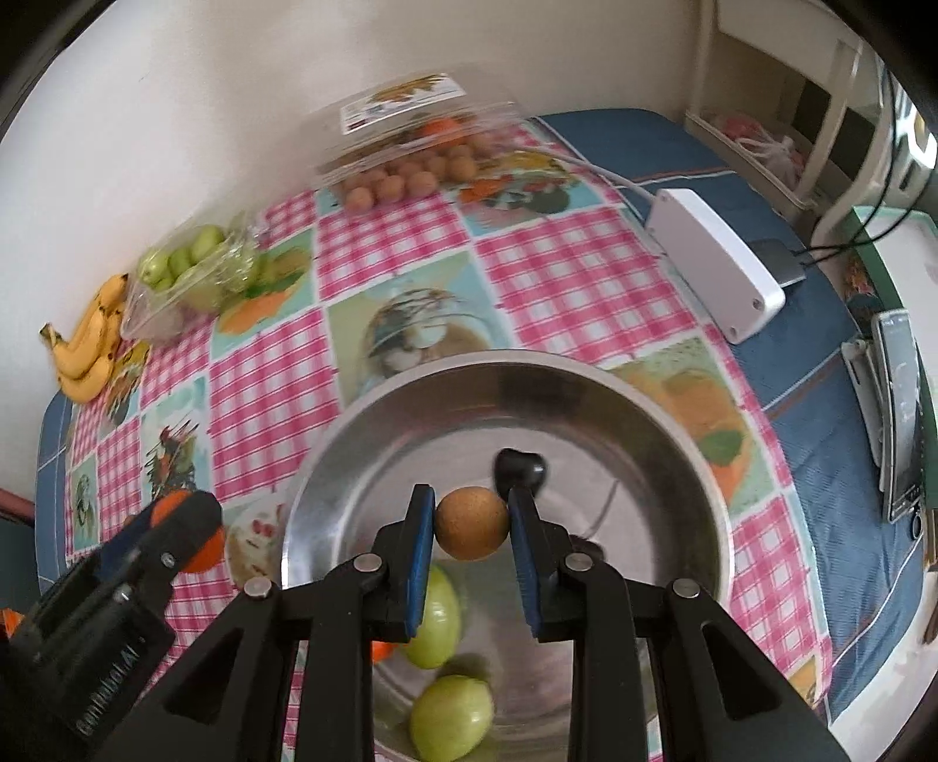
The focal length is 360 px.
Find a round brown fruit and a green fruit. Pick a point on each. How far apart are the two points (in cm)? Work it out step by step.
Round brown fruit: pixel (470, 519), depth ≈ 10.6 cm
Green fruit: pixel (438, 636), depth ≈ 14.1 cm
Offset across the image ≈ 7.4 cm
Depth offset = 14.1 - 10.6 = 3.5 cm
Distance = sqrt(offset across the image^2 + depth offset^2) = sqrt(7.4^2 + 3.5^2) = 8.2 cm
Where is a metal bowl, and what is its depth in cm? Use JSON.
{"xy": [630, 485], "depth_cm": 17.6}
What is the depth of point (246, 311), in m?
0.270
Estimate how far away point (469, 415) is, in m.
0.201
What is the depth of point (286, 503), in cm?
17.3
